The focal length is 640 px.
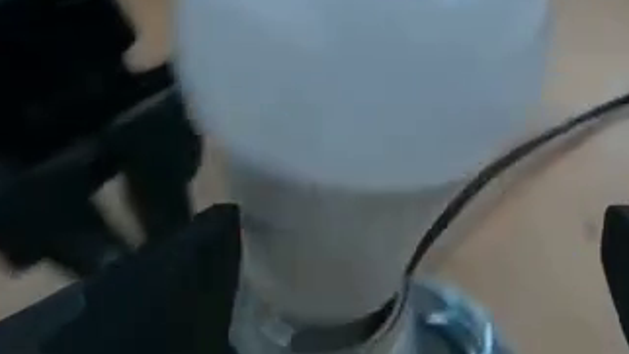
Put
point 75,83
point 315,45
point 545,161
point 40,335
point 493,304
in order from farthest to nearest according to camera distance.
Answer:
1. point 545,161
2. point 493,304
3. point 75,83
4. point 315,45
5. point 40,335

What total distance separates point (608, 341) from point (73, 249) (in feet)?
0.536

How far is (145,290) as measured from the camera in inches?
2.99

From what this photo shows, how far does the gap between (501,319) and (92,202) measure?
0.436 ft

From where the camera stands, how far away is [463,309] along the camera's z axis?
20.2 cm

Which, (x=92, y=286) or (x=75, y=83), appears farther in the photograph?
(x=75, y=83)

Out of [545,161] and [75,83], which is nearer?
[75,83]

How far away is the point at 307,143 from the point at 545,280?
0.151 meters

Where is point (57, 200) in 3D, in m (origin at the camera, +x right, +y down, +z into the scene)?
(-0.071, 0.006, 0.183)

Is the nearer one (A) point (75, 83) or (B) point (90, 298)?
(B) point (90, 298)

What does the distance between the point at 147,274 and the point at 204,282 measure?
12 mm

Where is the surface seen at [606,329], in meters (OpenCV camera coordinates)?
(0.093, 0.048, 0.200)

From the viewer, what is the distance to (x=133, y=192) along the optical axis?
19.5 centimetres

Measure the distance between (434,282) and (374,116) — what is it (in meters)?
0.129

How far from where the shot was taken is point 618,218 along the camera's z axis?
9.8cm

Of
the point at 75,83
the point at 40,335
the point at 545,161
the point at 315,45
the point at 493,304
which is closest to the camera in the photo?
the point at 40,335

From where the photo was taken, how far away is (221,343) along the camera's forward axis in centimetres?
10.0

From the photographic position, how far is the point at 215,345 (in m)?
0.097

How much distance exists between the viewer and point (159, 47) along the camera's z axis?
1.222 ft

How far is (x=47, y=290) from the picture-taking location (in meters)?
0.255

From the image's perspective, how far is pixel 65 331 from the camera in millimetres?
66

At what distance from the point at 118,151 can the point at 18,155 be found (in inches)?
1.03

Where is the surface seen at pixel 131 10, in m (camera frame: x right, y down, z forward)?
(-0.118, -0.108, 0.410)
